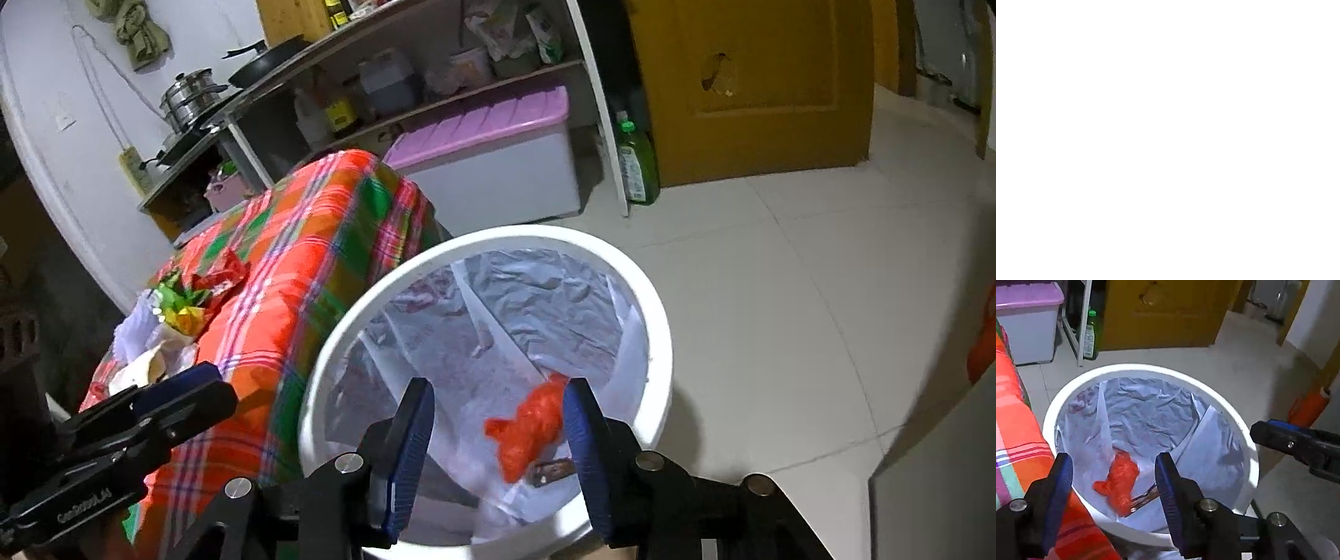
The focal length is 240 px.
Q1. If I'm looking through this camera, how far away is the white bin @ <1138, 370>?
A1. 0.328 meters

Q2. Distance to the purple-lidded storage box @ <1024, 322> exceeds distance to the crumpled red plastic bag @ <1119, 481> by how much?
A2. 0.358 meters

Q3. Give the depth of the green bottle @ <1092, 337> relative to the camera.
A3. 0.991 meters

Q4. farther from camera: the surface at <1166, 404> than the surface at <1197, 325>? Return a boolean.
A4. false

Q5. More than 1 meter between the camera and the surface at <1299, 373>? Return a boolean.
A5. true

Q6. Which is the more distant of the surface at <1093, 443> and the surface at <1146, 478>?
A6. the surface at <1146, 478>

